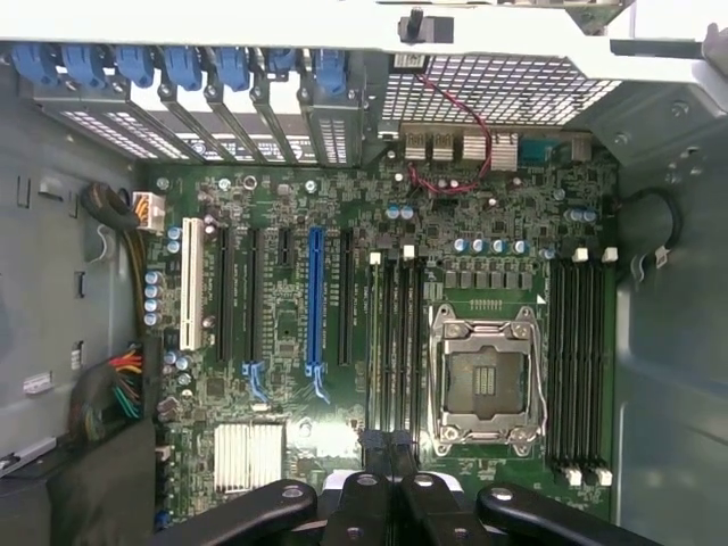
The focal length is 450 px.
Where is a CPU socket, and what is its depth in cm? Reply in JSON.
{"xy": [486, 374], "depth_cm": 30.4}
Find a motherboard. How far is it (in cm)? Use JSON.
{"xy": [327, 306], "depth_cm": 30.5}
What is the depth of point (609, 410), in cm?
30.8
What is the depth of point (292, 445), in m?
0.303
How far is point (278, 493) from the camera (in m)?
0.091
